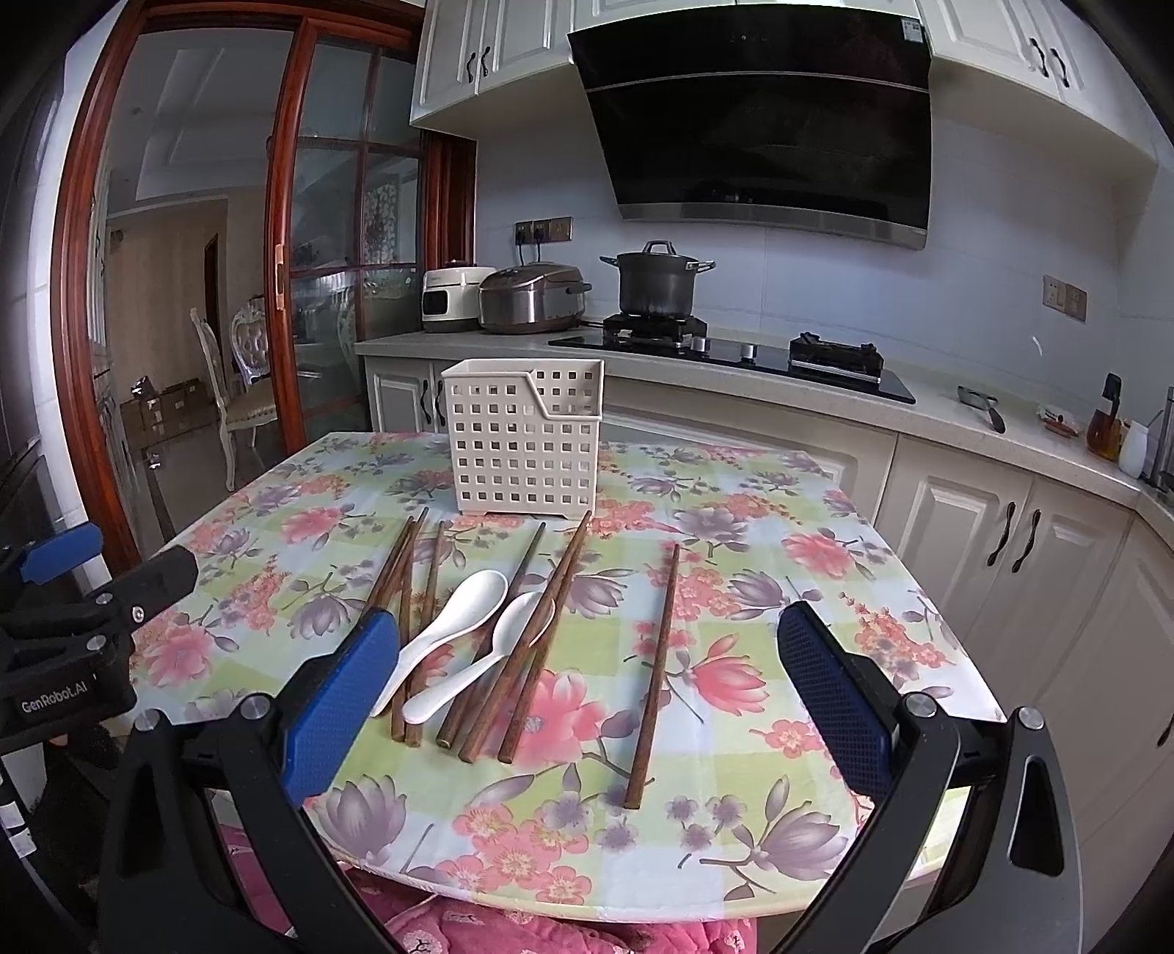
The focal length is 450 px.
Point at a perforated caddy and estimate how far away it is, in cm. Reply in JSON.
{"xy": [525, 448], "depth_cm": 42.3}
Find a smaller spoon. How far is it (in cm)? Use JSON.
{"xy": [500, 646], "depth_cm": 27.9}
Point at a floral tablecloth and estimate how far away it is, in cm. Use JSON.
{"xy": [734, 514], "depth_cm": 47.6}
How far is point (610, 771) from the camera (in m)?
0.21
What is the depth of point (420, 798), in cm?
18.0
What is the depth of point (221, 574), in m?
0.32
